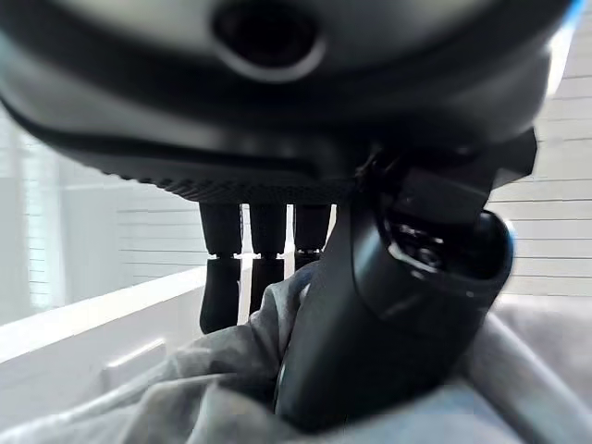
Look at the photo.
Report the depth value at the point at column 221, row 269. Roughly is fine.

15 cm

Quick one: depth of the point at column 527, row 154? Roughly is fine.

6 cm

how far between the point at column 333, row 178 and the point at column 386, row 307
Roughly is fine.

3 cm

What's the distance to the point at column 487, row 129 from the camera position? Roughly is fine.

6 cm

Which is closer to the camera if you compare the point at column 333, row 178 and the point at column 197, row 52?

The point at column 197, row 52

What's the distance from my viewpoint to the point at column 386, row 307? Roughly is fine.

6 cm

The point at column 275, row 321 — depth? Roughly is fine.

10 cm

